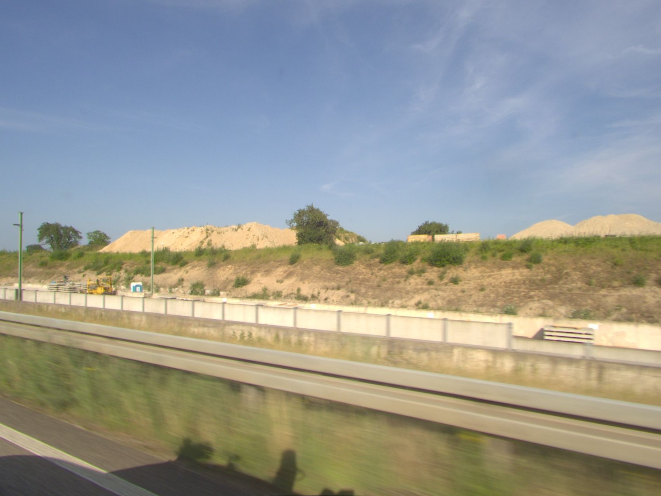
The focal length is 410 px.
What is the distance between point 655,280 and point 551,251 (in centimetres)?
932

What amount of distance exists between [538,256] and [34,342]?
4356 cm

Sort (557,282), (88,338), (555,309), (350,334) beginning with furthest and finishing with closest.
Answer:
(557,282) > (555,309) > (350,334) > (88,338)

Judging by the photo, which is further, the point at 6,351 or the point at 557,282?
the point at 557,282

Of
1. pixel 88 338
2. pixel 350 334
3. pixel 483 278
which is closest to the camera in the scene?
pixel 88 338

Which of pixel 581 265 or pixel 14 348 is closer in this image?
pixel 14 348

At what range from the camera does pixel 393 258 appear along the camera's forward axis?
4877 centimetres

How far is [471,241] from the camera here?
173 feet

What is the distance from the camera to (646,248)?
39308 millimetres

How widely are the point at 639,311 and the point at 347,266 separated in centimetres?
2870

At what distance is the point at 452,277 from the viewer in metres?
42.0

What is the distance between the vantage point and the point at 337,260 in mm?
51823

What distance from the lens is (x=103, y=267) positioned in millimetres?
76862

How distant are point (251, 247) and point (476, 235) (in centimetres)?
3483

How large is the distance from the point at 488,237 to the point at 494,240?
2716 millimetres

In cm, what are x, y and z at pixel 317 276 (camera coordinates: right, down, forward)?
(-160, 344, 5014)

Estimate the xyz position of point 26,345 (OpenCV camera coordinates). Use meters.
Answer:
(-3.87, 1.19, 5.01)

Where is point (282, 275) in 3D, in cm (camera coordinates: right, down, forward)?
(-637, 357, 5370)

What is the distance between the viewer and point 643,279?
112 feet

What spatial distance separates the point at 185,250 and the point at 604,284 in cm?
6343

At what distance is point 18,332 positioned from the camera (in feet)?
16.9

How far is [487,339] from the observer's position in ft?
53.0

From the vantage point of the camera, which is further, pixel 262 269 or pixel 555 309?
pixel 262 269
